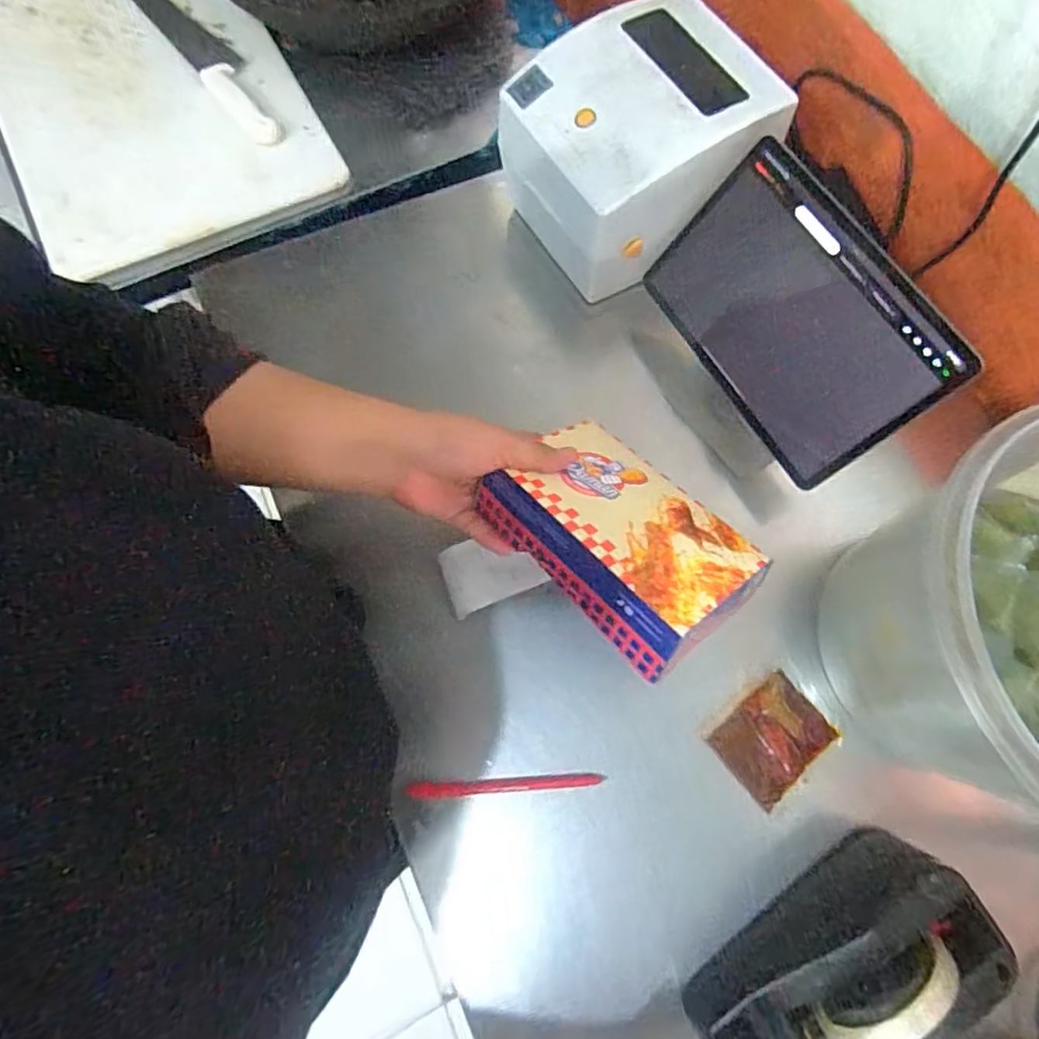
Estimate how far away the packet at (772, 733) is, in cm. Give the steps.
Edges: (732, 777), (810, 700)
Physical span ≈ 8.9 cm
Span in the image = √((810 - 732)² + (777 - 700)²) = 110 px
Focal length ≈ 620 px
Distance = focal length × physical span / span in the image = 620 × 8.9 / 110 = 50.2 cm
